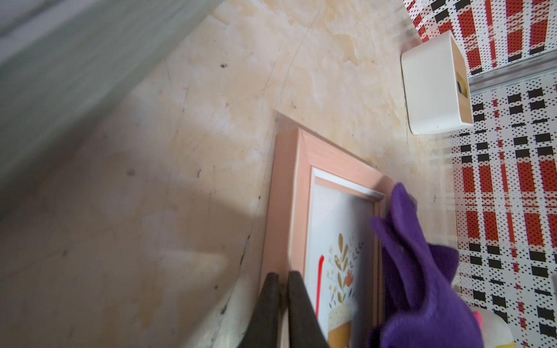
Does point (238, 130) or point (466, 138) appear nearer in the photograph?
point (238, 130)

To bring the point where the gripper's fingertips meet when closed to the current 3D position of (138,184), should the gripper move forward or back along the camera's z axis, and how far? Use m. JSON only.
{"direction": "back", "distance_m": 0.021}

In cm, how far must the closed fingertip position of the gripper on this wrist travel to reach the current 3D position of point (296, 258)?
1.3

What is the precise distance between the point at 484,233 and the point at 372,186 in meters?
0.62

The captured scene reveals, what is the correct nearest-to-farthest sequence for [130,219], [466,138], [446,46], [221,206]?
[130,219]
[221,206]
[446,46]
[466,138]

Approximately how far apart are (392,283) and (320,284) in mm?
74

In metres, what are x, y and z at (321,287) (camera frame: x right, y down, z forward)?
(0.026, 0.069, 0.124)

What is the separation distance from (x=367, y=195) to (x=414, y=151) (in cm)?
21.1

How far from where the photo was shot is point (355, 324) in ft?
0.48

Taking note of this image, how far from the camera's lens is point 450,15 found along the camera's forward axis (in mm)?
419

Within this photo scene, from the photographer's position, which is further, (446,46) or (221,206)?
(446,46)

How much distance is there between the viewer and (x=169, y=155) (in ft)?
0.27

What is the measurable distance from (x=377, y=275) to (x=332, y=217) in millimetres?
79

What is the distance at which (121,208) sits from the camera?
7.1cm

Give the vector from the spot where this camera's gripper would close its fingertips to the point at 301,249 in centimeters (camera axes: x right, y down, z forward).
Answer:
(1.1, -1.3, 0.6)

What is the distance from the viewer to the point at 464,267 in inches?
21.61

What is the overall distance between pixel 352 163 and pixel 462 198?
64.4 cm

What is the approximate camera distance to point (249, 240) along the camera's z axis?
10.3 centimetres

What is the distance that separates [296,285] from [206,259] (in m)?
0.04

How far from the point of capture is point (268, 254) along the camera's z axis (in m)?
0.10

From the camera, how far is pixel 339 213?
0.470 feet

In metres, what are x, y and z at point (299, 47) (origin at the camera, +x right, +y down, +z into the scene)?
(0.015, -0.085, 0.142)

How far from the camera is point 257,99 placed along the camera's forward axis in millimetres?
113

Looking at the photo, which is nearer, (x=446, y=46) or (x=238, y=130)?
(x=238, y=130)

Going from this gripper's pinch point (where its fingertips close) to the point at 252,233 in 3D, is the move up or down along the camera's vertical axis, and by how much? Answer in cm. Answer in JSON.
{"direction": "up", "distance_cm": 2.0}

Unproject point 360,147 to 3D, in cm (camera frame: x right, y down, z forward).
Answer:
(8.0, -2.3, 19.2)

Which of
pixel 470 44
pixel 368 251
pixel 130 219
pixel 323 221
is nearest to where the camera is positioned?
pixel 130 219
